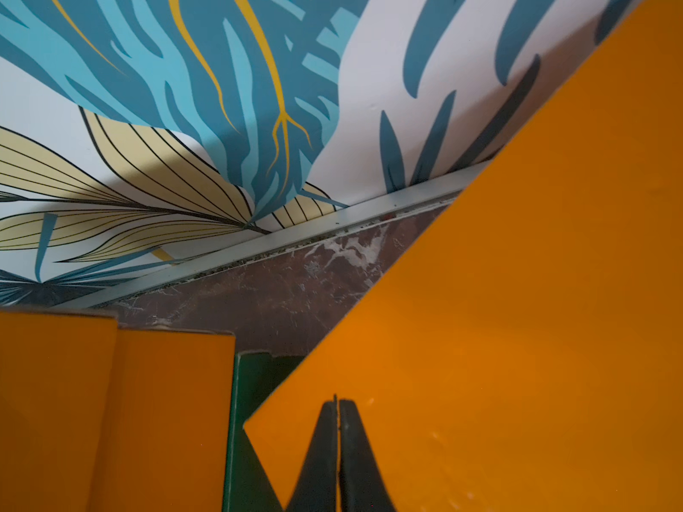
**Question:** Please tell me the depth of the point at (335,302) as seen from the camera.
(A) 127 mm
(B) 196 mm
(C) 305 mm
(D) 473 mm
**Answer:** (C)

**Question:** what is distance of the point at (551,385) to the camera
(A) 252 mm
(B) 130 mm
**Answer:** (B)

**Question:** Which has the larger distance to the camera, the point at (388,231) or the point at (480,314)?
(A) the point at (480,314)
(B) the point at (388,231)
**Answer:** (B)

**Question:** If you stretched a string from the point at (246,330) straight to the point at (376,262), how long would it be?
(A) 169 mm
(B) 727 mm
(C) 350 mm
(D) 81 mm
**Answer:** (A)

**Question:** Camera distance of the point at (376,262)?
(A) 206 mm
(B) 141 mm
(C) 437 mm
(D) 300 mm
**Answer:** (D)

